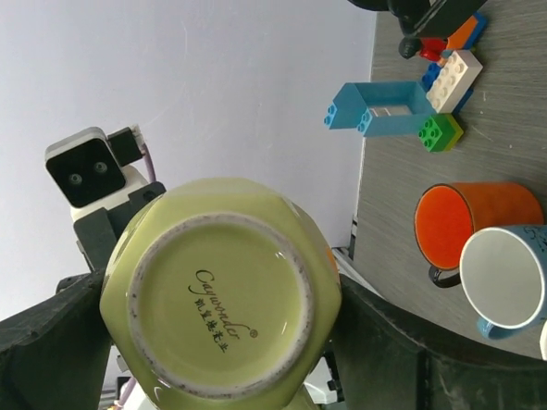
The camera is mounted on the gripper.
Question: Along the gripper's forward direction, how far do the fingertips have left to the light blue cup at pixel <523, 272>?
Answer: 95 mm

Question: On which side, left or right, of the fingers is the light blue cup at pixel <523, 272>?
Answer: Right

